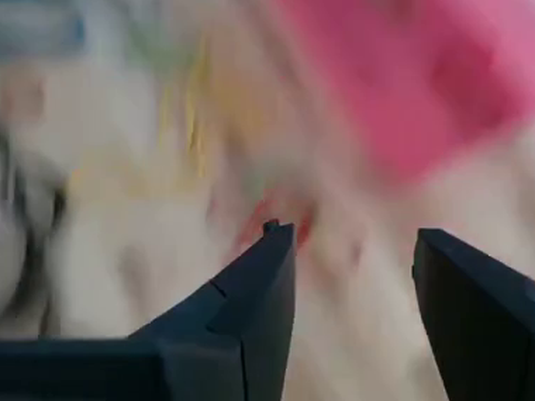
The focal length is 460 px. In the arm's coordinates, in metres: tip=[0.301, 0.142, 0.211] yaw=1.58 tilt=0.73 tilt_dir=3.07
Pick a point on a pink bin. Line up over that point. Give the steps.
Pink bin: pixel (444, 61)
Spot straight below the gripper: (306, 303)
Offset right in the image ~ 0.123 m
Offset up in the image ~ 0.215 m
Image right, in the arm's axes = (cos(yaw), sin(yaw)) = (cos(1.58), sin(1.58)) = (-0.009, 1.000)
Image up, in the arm's axes = (-sin(yaw), cos(yaw)) = (-1.000, -0.009)
Move = offset right * image right + offset up * image up = 0.123 * (-0.009, 1.000) + 0.215 * (-1.000, -0.009) = (-0.216, 0.121) m
New position = tip + move = (0.301, 0.142) + (-0.216, 0.121) = (0.085, 0.263) m
Length of the move = sqrt((-0.216)**2 + 0.121**2) = 0.248 m
Lined up before the move (within 0.02 m)? 0.248 >= 0.02, so no
